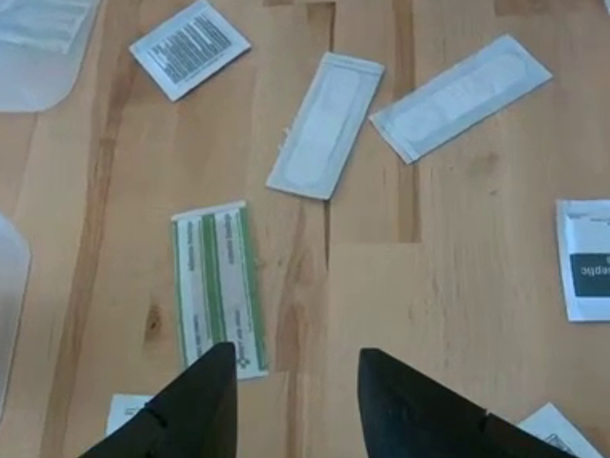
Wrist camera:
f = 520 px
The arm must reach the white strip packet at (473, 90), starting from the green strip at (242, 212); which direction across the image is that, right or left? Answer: right
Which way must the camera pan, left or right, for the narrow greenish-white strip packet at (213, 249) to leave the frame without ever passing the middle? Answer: right
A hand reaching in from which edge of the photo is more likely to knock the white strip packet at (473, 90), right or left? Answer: right
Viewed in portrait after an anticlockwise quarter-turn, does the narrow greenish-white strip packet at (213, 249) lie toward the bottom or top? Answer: bottom
